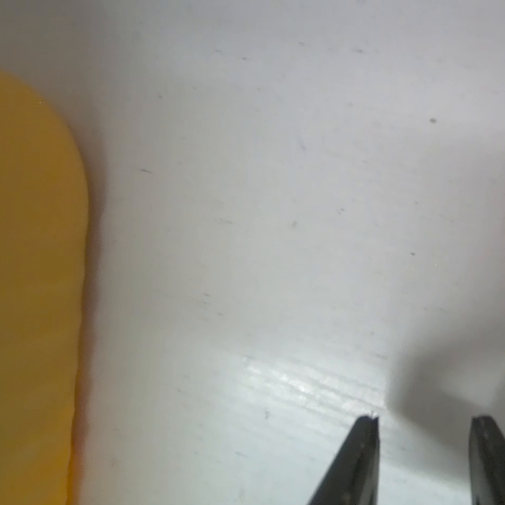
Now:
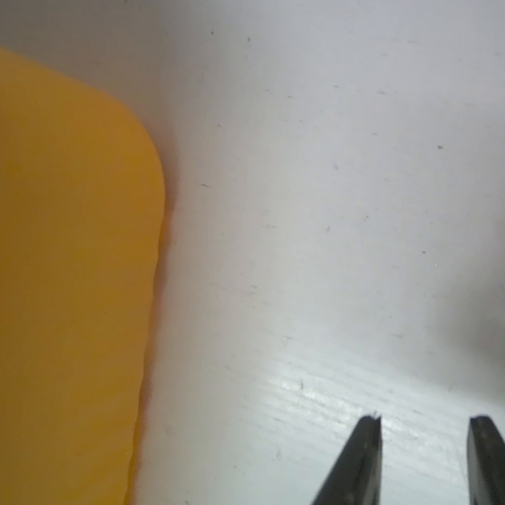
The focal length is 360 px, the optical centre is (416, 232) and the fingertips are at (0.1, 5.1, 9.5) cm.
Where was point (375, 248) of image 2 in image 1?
[352, 248]
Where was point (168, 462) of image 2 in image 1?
[114, 501]
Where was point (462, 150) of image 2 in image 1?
[461, 124]
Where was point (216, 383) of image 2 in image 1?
[166, 410]
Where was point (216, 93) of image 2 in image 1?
[154, 56]
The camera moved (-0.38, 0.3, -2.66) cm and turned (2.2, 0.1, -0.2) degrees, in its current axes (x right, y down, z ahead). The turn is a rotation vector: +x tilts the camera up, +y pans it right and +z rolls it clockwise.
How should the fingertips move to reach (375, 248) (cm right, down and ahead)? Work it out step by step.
Match in image 1: (352, 248)
Lens distortion: small
Without the rotation = (352, 248) rotated by (-2.2, -0.1, 0.2) degrees = (351, 262)
Shift in x = 351 − 375 = -24 px
Pixels from centre = 351 − 416 = -65 px
Depth = (focal length × move right − pixels from centre × move ahead) / shift = (360 × (-0.38) − (-65) × (-2.66)) / (-24) = (-136.8 − 172.9) / (-24) = -309.7 / (-24) = 12.9 cm
Right of the camera = (x − centre x) × depth / focal length = (375 − 416) × 12.9 / 360 = -1.5 cm
Down from the camera = (y − centre y) × depth / focal length = (248 − 232) × 12.9 / 360 = 0.6 cm
Offset = (right, down, depth) − fingertips = (-1.5, 0.6, 12.9) − (0.1, 5.1, 9.5) = (-1.6, -4.5, 3.4) cm
Between the fingers? no
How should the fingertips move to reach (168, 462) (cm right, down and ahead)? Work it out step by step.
Match in image 1: (114, 501)
Lens distortion: small
Without the rotation = (114, 501) rotated by (-2.2, -0.1, 0.2) degrees = (103, 523)
Shift in x = 103 − 168 = -65 px
Pixels from centre = 103 − 416 = -313 px
Depth = (focal length × move right − pixels from centre × move ahead) / shift = (360 × (-0.38) − (-313) × (-2.66)) / (-65) = (-136.8 − 832.58) / (-65) = -969.38 / (-65) = 14.9 cm
Right of the camera ≈ -10.3 cm
Down from the camera ≈ 8.9 cm
Offset = (right, down, depth) − fingertips = (-10.3, 8.9, 14.9) − (0.1, 5.1, 9.5) = (-10.4, 3.8, 5.4) cm
Between the fingers? no
